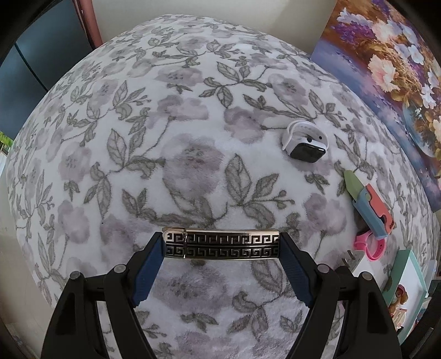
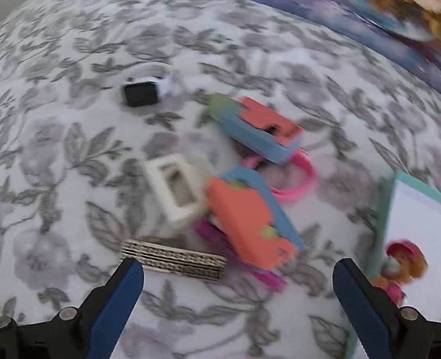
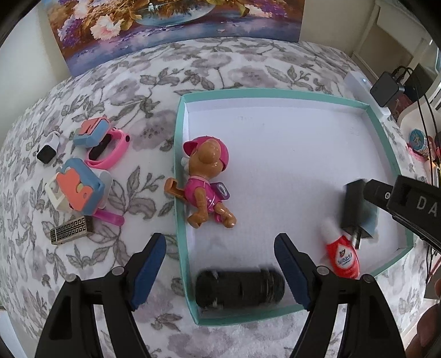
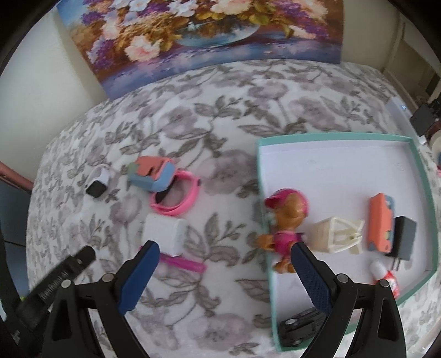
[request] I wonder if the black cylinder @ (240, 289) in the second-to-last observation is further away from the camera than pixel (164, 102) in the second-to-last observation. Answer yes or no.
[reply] No.
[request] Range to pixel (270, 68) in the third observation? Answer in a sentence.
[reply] The depth at pixel (270, 68) in the third observation is 25.1 cm.
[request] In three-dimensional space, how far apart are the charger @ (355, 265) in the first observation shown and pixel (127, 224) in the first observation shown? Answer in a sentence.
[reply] Pixel (127, 224) in the first observation shown lies at a distance from the charger @ (355, 265) in the first observation shown of about 25.0 cm.
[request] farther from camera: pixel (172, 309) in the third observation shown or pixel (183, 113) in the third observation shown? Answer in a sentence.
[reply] In terms of distance to the camera, between pixel (172, 309) in the third observation shown and pixel (183, 113) in the third observation shown the larger belongs to pixel (183, 113) in the third observation shown.
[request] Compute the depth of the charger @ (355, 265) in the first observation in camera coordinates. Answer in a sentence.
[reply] The distance between the camera and the charger @ (355, 265) in the first observation comes out to 12.8 cm.
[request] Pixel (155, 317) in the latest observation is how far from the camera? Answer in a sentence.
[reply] Judging by eye, pixel (155, 317) in the latest observation is 16.5 cm from the camera.
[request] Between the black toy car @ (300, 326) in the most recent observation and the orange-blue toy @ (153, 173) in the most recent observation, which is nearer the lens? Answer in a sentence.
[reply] When the orange-blue toy @ (153, 173) in the most recent observation and the black toy car @ (300, 326) in the most recent observation are compared by distance to the camera, the closer is the black toy car.
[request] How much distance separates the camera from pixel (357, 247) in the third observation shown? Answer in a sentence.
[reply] Pixel (357, 247) in the third observation shown lies at roughly 13.8 cm from the camera.
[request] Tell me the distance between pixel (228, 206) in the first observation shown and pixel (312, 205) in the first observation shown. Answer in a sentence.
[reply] Pixel (228, 206) in the first observation shown and pixel (312, 205) in the first observation shown are 9.4 cm apart.
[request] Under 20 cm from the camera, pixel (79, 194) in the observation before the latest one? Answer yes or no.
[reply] Yes.
